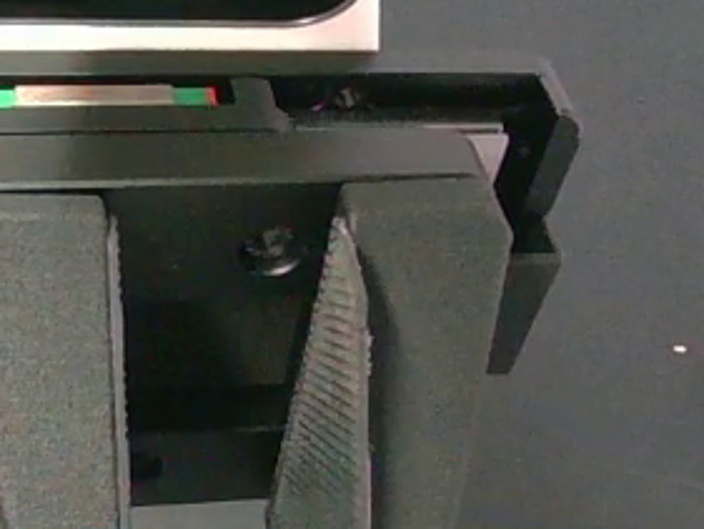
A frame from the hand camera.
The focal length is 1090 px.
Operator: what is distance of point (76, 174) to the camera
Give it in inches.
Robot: I'd say 4.6 inches.
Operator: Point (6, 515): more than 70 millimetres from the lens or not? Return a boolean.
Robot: True
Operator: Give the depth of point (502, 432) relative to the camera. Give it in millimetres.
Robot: Somewhere near 498 millimetres.
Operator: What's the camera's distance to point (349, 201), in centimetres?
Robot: Maybe 12.3 centimetres.
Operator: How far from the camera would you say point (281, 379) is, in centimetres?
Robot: Point (281, 379) sits about 15.6 centimetres away.
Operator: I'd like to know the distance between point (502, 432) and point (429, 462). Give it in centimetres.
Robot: Somewhere around 38.6 centimetres.
